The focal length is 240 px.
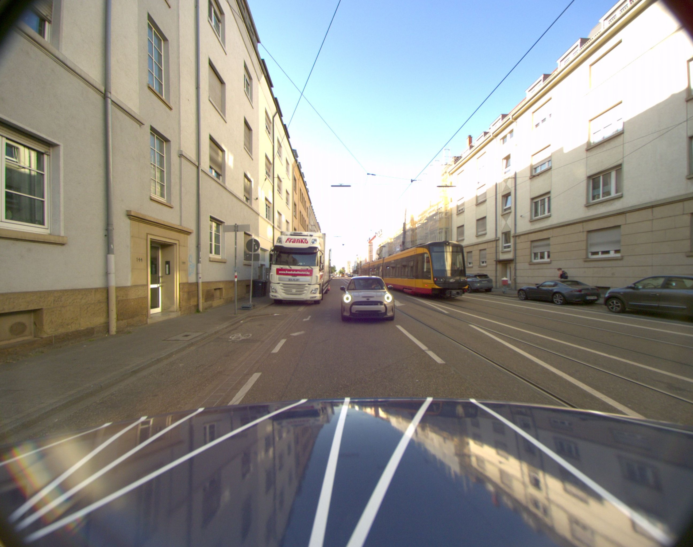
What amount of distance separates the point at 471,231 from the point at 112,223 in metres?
28.6

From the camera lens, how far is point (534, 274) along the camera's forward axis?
18181 mm

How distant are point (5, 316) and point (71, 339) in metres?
1.13

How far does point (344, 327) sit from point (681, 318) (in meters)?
10.9

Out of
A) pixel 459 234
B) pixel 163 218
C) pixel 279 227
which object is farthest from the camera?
pixel 459 234

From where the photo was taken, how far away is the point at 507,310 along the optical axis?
10826mm

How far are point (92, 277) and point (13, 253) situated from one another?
1.35m

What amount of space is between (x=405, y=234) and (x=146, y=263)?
4239 centimetres

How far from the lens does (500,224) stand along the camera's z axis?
22038mm

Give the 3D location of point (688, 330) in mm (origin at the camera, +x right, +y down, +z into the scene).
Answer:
(10174, 1625, 7277)

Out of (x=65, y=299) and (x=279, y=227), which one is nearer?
(x=65, y=299)

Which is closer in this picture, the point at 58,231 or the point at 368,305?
the point at 58,231

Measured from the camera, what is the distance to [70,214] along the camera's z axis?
4813 millimetres

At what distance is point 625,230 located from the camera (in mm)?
12431

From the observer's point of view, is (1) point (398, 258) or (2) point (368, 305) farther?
(1) point (398, 258)

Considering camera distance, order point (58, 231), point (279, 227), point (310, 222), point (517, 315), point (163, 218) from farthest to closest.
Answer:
1. point (310, 222)
2. point (279, 227)
3. point (517, 315)
4. point (163, 218)
5. point (58, 231)

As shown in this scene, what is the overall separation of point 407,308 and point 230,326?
7395 mm

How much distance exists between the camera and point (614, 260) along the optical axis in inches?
509

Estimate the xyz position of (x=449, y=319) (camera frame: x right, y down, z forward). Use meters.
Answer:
(3.60, 1.52, 8.64)

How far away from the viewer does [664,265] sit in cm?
1096

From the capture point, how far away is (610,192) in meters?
13.5

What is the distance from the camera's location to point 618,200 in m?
12.7

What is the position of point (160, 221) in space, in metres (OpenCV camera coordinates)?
(-5.65, -1.66, 7.33)
